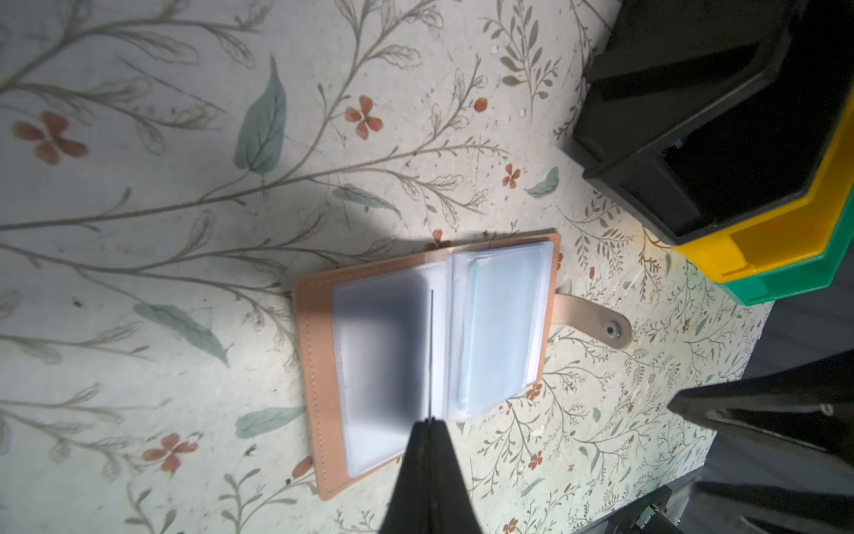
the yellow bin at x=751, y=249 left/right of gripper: right
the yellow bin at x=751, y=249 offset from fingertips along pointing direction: 18.0 cm
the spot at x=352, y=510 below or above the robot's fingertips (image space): below
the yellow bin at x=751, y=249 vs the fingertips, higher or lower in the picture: higher
